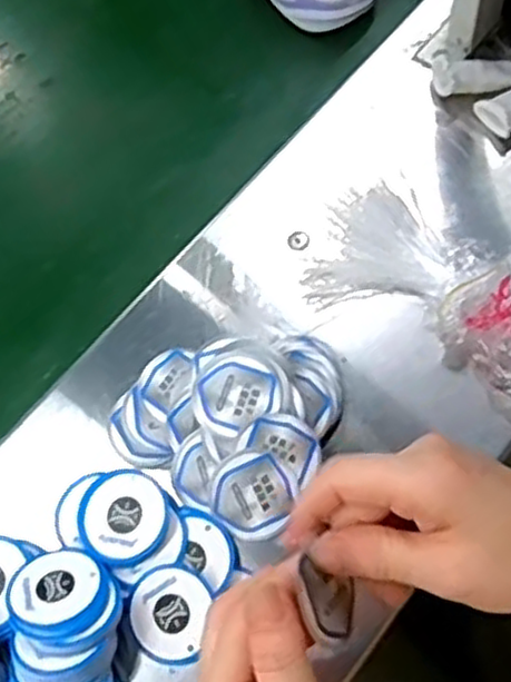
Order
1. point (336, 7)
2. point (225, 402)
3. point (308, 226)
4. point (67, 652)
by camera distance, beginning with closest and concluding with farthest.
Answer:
point (67, 652), point (225, 402), point (308, 226), point (336, 7)

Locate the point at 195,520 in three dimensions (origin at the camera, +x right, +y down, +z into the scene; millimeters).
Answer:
(-33, 97, 447)

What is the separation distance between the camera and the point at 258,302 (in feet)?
1.657

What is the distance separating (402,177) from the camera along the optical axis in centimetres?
52.4

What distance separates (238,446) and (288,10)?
363 mm

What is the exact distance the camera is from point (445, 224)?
0.503 meters

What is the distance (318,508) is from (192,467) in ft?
0.454

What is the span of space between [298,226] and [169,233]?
10.3 cm

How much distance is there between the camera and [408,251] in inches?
19.62

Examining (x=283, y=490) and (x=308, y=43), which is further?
(x=308, y=43)

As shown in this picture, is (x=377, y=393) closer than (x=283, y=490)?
No

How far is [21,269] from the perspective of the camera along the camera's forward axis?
570mm

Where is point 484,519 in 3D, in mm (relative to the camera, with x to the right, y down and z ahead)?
(87, 67, 309)

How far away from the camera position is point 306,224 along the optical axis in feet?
1.714

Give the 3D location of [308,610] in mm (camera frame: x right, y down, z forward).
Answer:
(22, 107, 328)

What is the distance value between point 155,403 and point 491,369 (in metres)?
0.196

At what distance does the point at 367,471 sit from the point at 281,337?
0.576 ft

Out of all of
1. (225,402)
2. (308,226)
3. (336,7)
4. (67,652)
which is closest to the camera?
(67,652)

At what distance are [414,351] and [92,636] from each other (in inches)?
12.66

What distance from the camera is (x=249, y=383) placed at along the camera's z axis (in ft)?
1.481

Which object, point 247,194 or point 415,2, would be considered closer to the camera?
point 247,194

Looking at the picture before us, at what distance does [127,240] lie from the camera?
0.575 meters

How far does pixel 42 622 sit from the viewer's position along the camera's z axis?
0.410 metres
